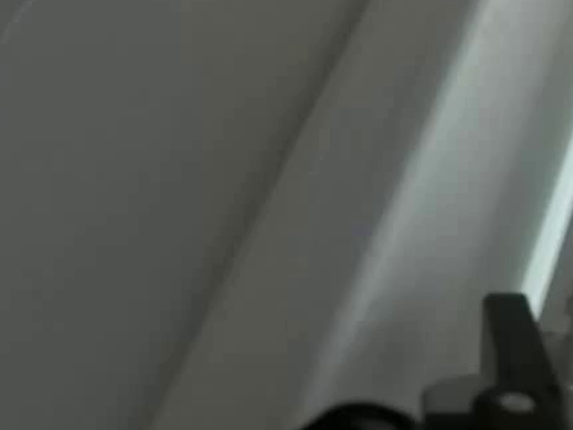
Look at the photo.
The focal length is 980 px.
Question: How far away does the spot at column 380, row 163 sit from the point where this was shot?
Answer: about 7 inches

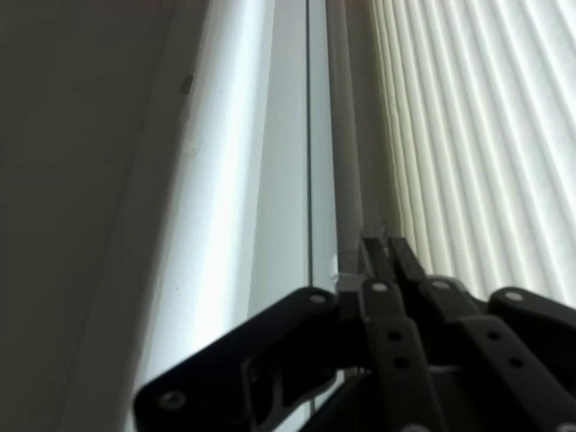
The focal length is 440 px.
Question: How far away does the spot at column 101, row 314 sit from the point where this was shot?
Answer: about 7 inches

